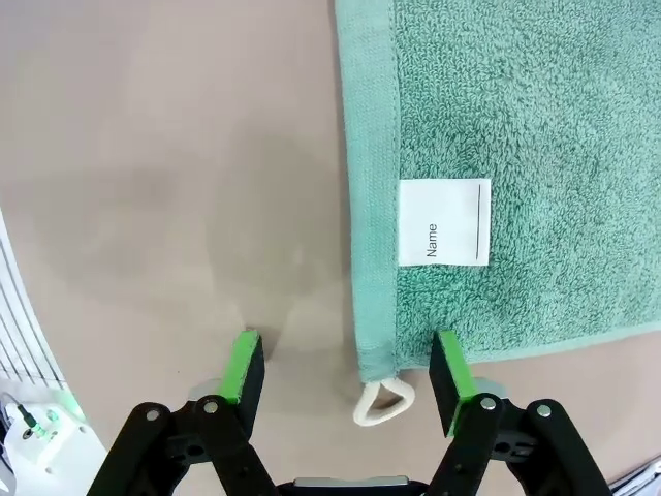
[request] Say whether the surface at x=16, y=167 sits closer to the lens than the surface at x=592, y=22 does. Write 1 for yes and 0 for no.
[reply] 0
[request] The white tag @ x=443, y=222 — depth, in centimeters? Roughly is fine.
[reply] about 13 cm
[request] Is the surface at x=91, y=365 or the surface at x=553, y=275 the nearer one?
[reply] the surface at x=553, y=275
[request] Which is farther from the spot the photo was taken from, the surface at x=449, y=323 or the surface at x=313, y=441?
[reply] the surface at x=313, y=441
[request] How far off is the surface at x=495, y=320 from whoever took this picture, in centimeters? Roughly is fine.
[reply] about 15 cm
